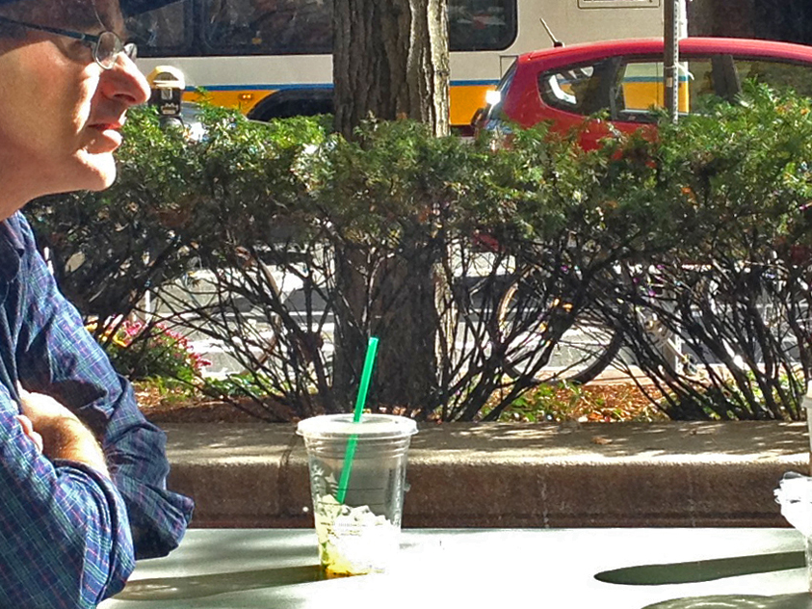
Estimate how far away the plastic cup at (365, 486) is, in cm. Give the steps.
Opposite edges: (344, 414), (344, 576)
Real size: about 20.4 cm
Apparent size = 576 - 414 = 162 px
Focal length: about 1890 px
Distance from the camera = focal length * real size / apparent size = 1890 * 20.4 / 162 = 238.0 cm
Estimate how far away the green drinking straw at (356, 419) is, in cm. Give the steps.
Opposite edges: (375, 336), (339, 503)
Real size: about 21.3 cm
Apparent size = sqrt((375 - 339)^2 + (503 - 336)^2) = 171 px
Distance from the camera = focal length * real size / apparent size = 1890 * 21.3 / 171 = 235.4 cm
